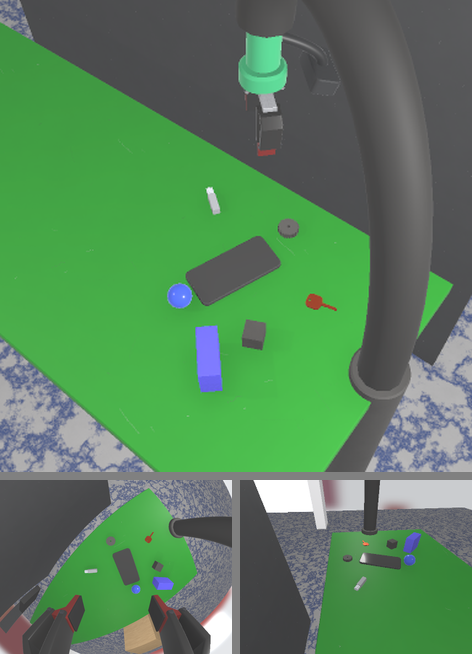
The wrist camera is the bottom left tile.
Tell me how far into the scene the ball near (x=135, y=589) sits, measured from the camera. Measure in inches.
15 in.
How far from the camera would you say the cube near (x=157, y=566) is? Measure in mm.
343 mm.
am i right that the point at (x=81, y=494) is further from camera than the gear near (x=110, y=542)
Yes.
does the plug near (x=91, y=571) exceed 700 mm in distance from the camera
No.
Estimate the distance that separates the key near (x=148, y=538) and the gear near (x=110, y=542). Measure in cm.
15 cm.
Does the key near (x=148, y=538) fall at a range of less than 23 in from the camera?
Yes.
